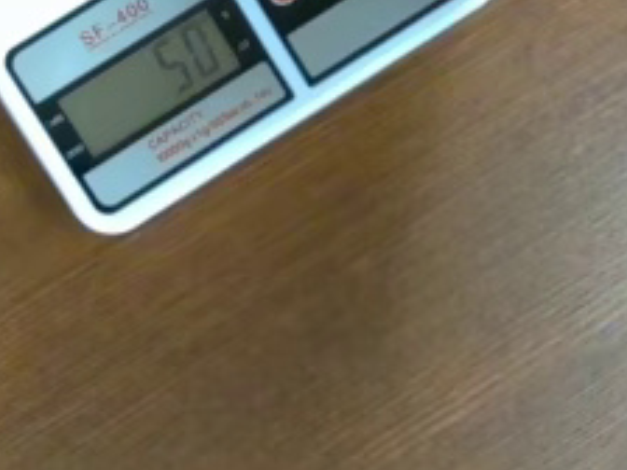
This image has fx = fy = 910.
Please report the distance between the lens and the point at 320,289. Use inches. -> Around 11.4 in.
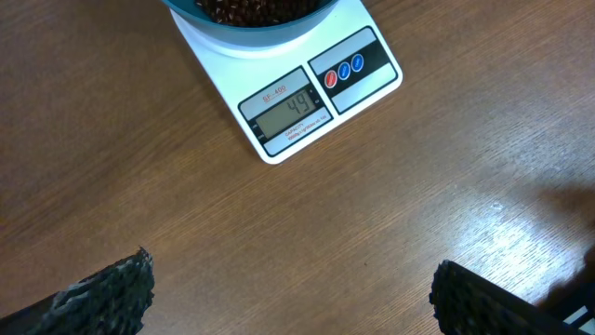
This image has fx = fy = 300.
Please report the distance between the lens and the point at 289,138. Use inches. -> Around 10.6 in.
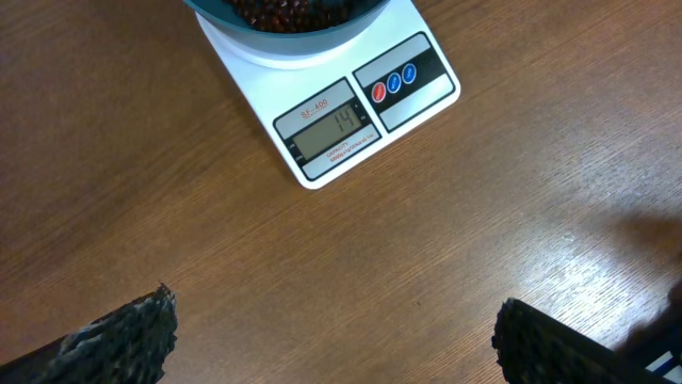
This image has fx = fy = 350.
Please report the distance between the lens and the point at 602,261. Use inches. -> Around 11.6 in.
